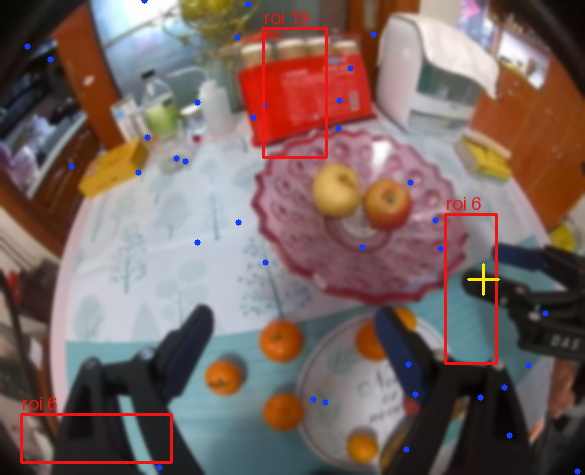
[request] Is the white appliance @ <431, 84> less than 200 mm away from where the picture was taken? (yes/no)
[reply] no
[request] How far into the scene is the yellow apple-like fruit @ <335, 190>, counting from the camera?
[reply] 268 mm
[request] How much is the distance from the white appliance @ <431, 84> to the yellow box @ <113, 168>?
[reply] 708 mm
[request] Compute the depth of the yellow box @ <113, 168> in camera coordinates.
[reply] 360 mm
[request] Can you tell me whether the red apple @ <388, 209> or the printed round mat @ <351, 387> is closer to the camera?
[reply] the printed round mat
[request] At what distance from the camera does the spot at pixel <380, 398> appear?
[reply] 198 mm
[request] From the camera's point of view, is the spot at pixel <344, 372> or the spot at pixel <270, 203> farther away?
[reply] the spot at pixel <270, 203>
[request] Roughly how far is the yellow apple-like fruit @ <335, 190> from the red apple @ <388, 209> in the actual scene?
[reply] 73 mm
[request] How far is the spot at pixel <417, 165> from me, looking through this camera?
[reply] 294 mm
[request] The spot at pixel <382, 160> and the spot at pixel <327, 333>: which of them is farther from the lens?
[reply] the spot at pixel <382, 160>
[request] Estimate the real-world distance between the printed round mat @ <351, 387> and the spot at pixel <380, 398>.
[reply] 38 mm
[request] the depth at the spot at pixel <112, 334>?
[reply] 236 mm
